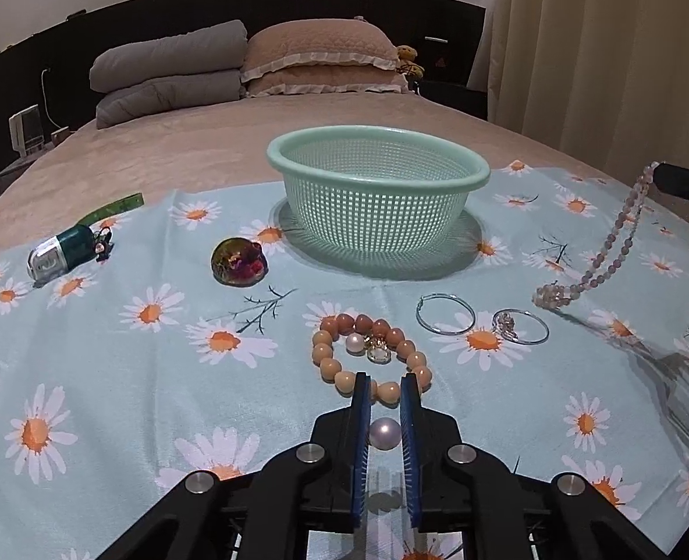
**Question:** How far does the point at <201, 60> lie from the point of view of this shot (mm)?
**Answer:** The point at <201, 60> appears at a camera distance of 1088 millimeters.

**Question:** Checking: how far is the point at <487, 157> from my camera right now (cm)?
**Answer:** The point at <487, 157> sits 58.4 centimeters from the camera.

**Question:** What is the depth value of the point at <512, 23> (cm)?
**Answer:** The range from the camera to the point at <512, 23> is 124.2 centimeters.

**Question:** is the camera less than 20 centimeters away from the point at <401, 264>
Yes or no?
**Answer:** no

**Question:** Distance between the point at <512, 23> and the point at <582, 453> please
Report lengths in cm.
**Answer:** In the real scene, the point at <512, 23> and the point at <582, 453> are separated by 183.4 centimeters, point to point.

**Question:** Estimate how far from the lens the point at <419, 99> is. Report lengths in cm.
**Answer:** From where the picture was taken, the point at <419, 99> is about 125.5 centimeters away.

